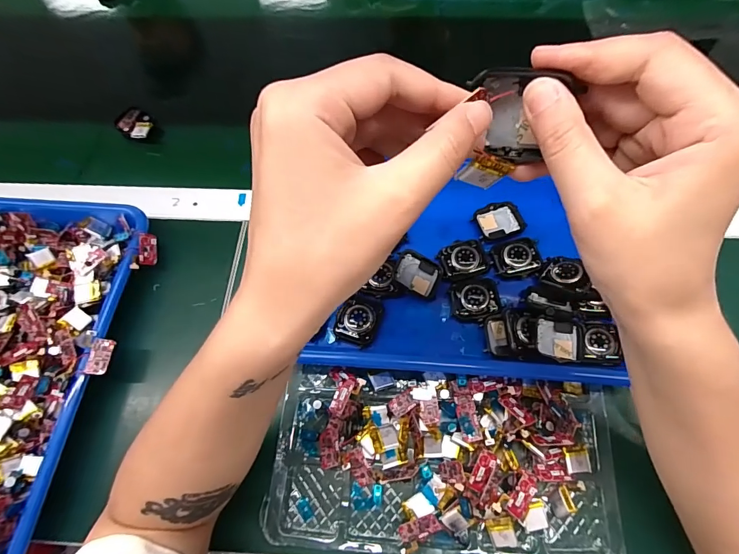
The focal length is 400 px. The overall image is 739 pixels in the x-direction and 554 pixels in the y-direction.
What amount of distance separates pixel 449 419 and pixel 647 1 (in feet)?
2.29

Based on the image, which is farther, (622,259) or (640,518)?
(640,518)

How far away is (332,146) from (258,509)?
0.29 m

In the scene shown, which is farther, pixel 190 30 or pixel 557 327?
pixel 190 30

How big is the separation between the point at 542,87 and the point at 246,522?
33.7cm

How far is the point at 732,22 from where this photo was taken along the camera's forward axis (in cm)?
58.0

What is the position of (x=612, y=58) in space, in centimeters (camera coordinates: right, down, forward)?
(8.9, -7.9, 14.3)

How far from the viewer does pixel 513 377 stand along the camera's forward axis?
32.5 cm

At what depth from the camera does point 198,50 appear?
1.30m

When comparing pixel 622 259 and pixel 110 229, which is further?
pixel 110 229

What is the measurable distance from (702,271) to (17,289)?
50.8cm

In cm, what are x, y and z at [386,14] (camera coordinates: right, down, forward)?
(3.9, -53.6, 83.6)

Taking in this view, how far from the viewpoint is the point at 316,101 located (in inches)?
5.28

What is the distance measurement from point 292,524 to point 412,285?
0.698 feet

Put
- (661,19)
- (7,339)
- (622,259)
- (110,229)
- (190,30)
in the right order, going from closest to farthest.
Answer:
(622,259) → (7,339) → (110,229) → (661,19) → (190,30)

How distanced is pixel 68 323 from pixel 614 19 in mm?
831

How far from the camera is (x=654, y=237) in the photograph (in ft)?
0.47

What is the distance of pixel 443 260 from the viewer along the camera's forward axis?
0.36m

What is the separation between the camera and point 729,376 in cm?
16.6

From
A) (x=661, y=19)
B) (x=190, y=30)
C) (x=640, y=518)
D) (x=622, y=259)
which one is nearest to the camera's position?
(x=622, y=259)

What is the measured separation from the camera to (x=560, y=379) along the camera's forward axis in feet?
1.04

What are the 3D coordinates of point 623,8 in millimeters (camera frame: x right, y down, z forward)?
(394, -414, 608)

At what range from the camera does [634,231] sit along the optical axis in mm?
144
